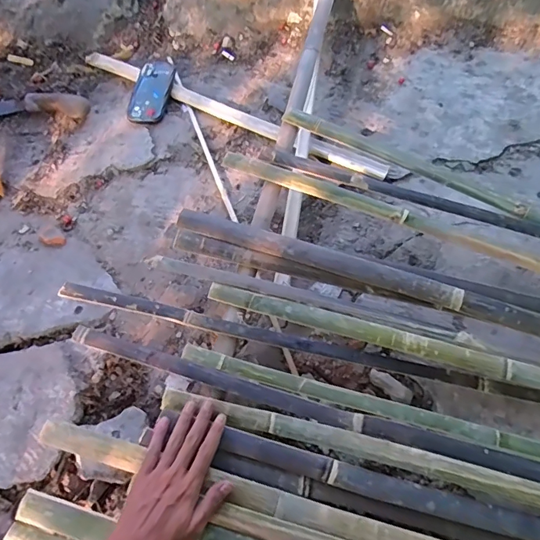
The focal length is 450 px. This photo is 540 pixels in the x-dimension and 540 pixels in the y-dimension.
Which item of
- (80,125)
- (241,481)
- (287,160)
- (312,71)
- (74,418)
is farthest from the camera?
(80,125)

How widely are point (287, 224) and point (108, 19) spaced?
0.765 metres

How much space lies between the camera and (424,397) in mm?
685

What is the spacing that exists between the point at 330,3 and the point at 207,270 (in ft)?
2.348

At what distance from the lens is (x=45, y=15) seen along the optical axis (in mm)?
1137

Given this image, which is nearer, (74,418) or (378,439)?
(378,439)

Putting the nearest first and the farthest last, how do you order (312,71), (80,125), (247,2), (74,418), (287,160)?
(74,418) → (287,160) → (312,71) → (80,125) → (247,2)

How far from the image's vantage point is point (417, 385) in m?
0.697

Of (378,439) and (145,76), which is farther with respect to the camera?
(145,76)

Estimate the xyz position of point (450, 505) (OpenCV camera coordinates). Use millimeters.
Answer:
(224, 291, 559)

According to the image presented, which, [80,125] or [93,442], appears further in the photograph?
[80,125]

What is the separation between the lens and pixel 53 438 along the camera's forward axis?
0.610m

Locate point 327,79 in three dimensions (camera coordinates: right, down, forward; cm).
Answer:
(13.2, -43.9, 104.3)

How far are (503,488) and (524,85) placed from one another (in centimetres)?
85.9

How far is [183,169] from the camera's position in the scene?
0.940 metres

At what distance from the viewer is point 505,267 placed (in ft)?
2.596

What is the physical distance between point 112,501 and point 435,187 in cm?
77.7

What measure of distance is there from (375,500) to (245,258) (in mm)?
382

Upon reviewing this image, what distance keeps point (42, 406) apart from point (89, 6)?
0.997m

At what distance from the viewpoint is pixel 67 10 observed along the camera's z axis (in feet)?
3.757

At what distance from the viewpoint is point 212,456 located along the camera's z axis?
1.902ft

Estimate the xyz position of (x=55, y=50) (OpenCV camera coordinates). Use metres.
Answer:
(-0.536, -0.549, 1.128)

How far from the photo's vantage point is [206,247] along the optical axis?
0.722m
